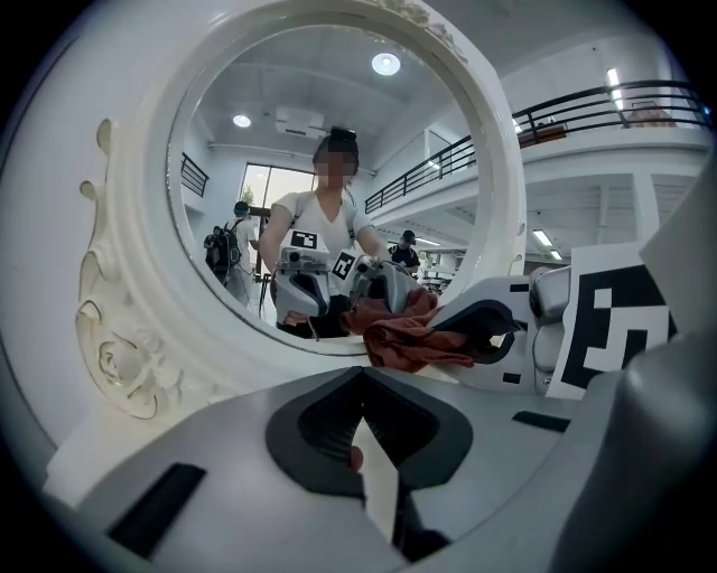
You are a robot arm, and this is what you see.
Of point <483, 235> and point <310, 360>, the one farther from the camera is point <483, 235>.
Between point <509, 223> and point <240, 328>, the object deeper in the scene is point <509, 223>.
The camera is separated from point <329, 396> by 69 mm.
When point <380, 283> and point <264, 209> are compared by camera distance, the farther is point <264, 209>.
